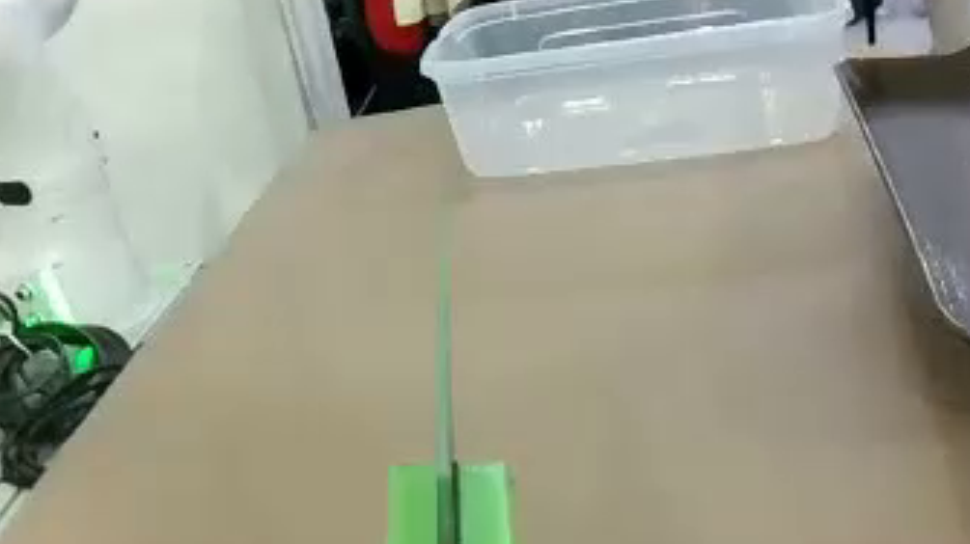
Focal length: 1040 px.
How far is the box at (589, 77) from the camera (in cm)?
77.7
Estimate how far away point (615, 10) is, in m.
0.914
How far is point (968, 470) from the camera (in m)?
0.392
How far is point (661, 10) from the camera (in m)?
0.907
